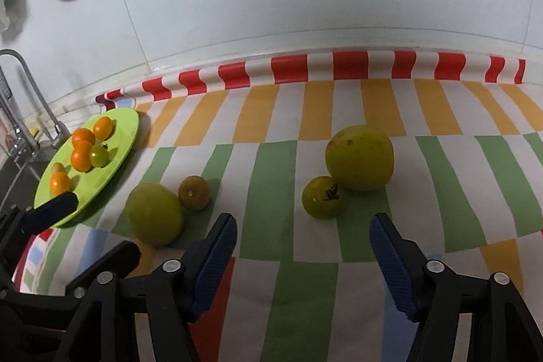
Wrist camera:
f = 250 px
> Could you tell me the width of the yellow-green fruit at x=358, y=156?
4.6 centimeters
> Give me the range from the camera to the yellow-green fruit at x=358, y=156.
The yellow-green fruit at x=358, y=156 sits about 15.5 centimeters away.
